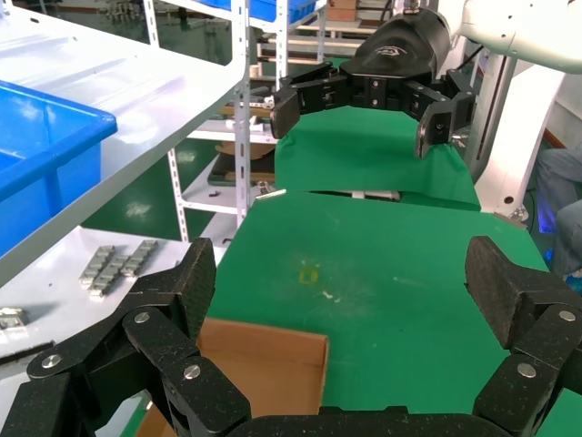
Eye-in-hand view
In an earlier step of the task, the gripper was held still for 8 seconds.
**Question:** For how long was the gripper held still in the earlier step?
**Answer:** The gripper was held still for 8 seconds.

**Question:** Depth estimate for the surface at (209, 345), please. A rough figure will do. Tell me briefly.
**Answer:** About 554mm.

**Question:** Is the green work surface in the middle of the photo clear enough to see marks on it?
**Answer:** Yes, the surface is sufficiently clear and well lit for small marks to be visible.

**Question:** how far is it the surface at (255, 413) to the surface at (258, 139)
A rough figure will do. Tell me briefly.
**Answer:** Around 1193mm, point to point.

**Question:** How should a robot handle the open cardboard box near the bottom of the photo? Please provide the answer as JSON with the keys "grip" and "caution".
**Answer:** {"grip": "Hold a side wall gently between the fingers", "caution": "Avoid squeezing hard, as cardboard may crease or crush"}

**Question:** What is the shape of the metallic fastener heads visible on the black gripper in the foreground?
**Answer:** Round

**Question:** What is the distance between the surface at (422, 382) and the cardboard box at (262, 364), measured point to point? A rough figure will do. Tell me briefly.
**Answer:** approx 217mm

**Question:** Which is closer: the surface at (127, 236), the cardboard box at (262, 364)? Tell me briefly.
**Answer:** The cardboard box at (262, 364) is closer.

